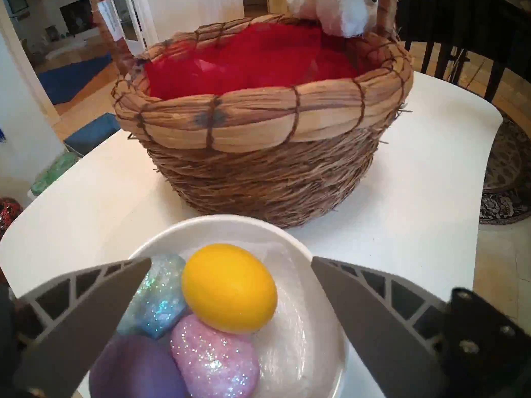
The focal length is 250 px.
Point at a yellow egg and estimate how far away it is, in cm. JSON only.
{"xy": [229, 288], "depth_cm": 10.7}
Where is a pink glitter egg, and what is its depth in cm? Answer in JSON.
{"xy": [215, 360], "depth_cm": 10.8}
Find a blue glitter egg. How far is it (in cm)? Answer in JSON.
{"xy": [156, 296], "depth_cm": 12.8}
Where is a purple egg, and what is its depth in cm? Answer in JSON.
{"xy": [137, 388], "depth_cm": 8.8}
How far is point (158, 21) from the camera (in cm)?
282.2
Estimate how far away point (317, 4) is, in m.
0.198
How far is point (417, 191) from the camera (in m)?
0.222
